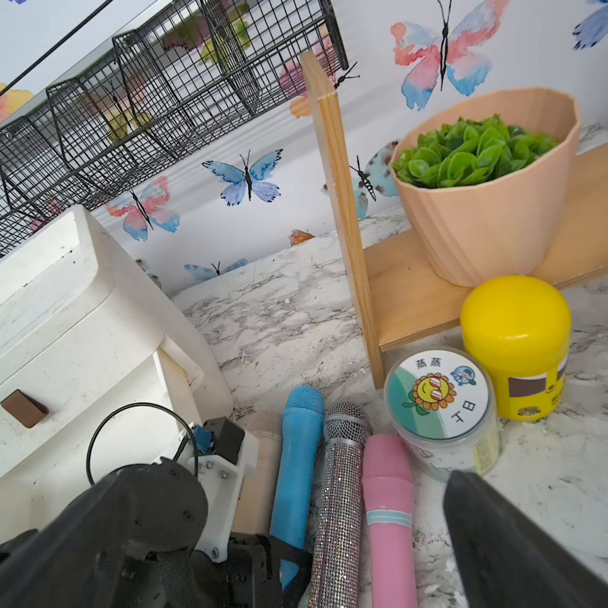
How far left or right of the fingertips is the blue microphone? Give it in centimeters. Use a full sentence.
Lining my fingers up with the blue microphone takes a sideways move of 2.7cm right.
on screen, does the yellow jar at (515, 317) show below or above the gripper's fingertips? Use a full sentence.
The yellow jar at (515, 317) appears above the gripper's fingertips in the photo.
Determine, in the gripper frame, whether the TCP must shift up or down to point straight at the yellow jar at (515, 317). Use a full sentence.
For pointing at the yellow jar at (515, 317), the required vertical shift in the gripper's own frame is down.
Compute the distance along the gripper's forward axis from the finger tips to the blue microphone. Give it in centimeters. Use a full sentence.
Only counting the approach direction, the blue microphone is forward of the fingertip plane by 22.5cm.
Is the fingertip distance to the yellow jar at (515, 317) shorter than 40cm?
Yes
